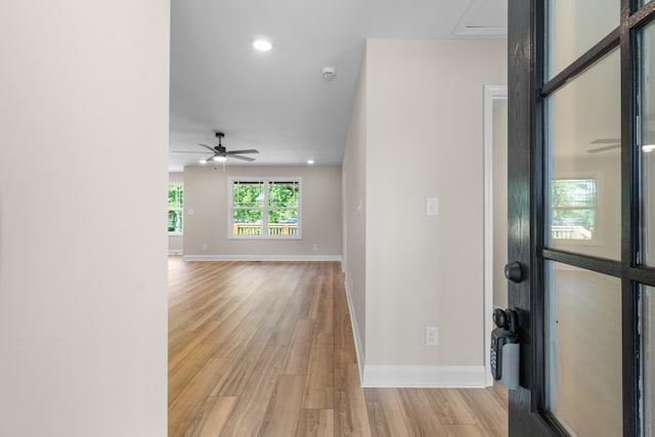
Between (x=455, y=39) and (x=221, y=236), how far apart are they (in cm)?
758

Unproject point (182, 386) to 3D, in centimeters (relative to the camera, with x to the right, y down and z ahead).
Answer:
(-96, 111, 217)

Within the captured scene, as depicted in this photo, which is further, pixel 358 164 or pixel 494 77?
pixel 358 164

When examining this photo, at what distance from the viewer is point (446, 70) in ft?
7.41

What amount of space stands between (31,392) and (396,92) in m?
2.28

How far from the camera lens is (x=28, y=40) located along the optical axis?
761 millimetres

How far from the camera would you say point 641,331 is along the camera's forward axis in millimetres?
427

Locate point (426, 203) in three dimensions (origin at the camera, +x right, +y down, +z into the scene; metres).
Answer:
(0.68, -0.11, 2.25)

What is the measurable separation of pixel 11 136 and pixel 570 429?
126cm

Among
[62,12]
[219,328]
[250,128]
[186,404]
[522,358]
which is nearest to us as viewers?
[522,358]

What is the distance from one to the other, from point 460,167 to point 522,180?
1659 mm

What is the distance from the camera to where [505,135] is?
3230mm

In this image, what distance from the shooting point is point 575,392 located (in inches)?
22.5

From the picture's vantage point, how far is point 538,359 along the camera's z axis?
2.08 ft

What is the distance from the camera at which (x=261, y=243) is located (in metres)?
8.64

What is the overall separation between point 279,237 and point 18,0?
7970 millimetres

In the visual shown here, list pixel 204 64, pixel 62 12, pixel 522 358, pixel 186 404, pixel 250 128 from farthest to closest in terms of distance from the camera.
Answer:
pixel 250 128
pixel 204 64
pixel 186 404
pixel 62 12
pixel 522 358

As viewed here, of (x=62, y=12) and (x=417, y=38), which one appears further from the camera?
(x=417, y=38)

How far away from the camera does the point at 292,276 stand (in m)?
6.27

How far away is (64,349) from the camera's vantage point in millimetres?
874

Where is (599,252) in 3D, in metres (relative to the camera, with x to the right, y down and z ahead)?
(0.42, 0.05, 0.50)

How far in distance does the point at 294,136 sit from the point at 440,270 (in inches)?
145

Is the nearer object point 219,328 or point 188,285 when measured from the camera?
point 219,328
